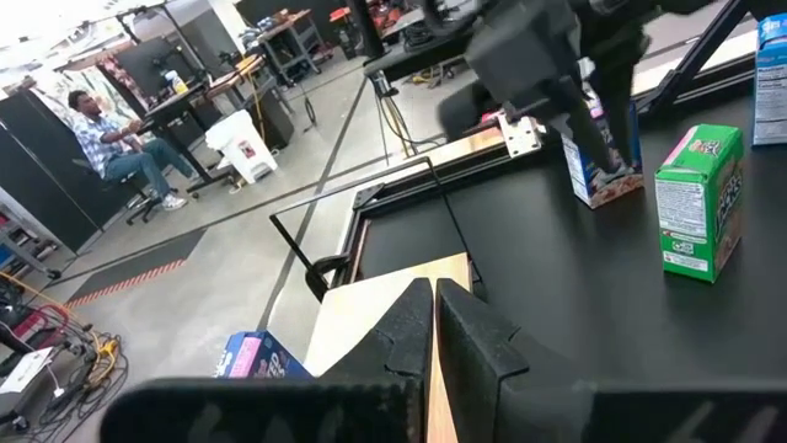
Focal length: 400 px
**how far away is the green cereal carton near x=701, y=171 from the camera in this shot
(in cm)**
30.7 centimetres

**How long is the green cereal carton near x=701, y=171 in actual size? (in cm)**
13.8 centimetres

